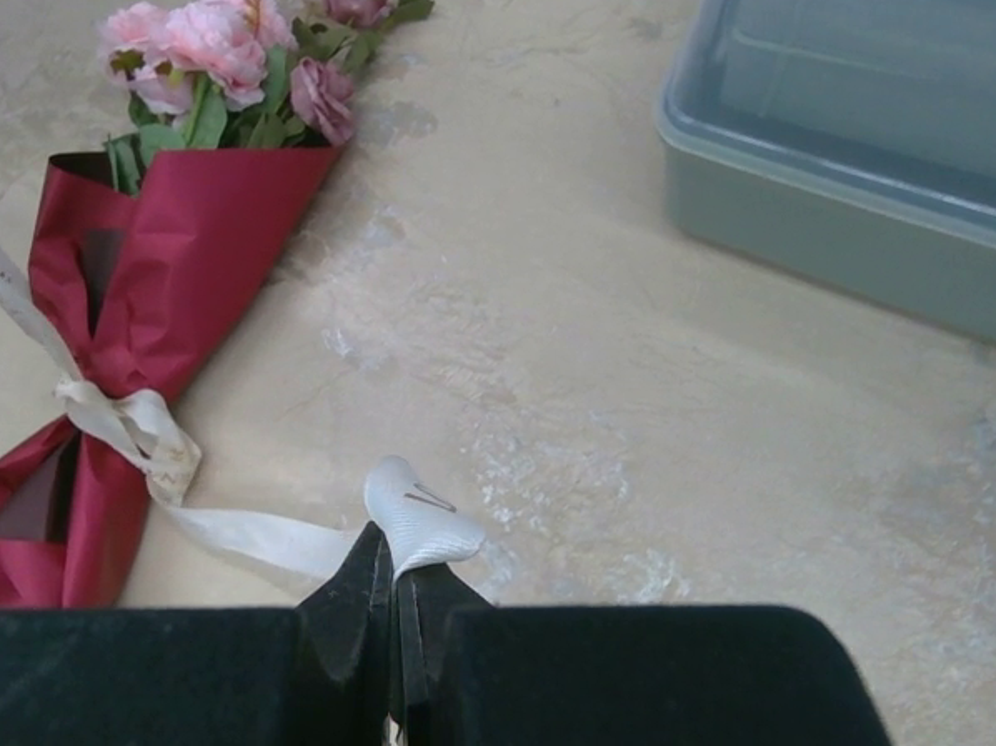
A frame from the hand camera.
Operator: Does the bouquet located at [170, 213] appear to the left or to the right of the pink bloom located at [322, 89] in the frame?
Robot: left
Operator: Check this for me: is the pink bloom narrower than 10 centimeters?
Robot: yep
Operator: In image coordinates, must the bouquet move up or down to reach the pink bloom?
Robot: up
